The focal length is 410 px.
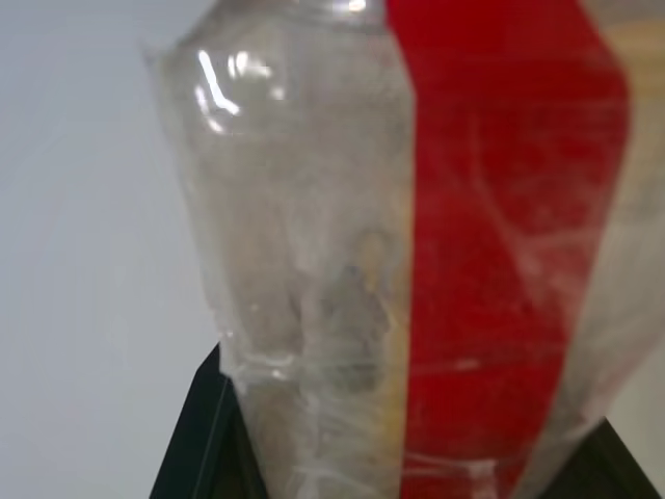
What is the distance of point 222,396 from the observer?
0.064 metres

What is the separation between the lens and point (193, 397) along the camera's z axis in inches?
2.44

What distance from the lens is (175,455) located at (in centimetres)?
5.7

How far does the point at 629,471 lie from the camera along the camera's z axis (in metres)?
0.066

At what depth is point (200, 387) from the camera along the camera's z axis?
0.209 feet

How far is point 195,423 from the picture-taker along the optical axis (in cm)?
6.0

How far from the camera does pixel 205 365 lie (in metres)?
0.067
